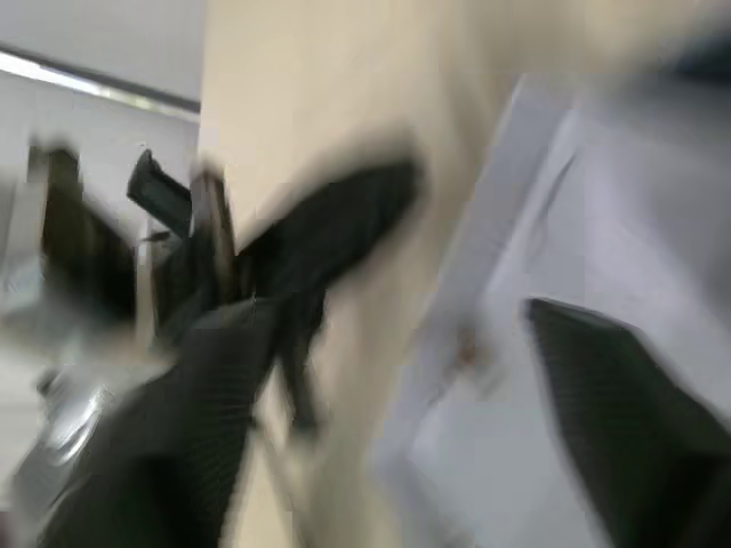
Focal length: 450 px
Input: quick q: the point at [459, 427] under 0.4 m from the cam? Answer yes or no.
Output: yes
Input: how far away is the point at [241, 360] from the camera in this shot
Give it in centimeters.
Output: The distance from the camera to the point at [241, 360] is 7.7 cm.
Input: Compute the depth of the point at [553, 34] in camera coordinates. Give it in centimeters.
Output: The z-distance from the camera to the point at [553, 34] is 18.4 cm.
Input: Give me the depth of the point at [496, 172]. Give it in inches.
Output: From the lens, the point at [496, 172] is about 7.8 in away.
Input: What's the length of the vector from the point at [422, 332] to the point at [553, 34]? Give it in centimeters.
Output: Measured point to point, the point at [422, 332] and the point at [553, 34] are 14.3 cm apart.
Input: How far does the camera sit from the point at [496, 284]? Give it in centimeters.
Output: In camera coordinates, the point at [496, 284] has a depth of 19.4 cm.
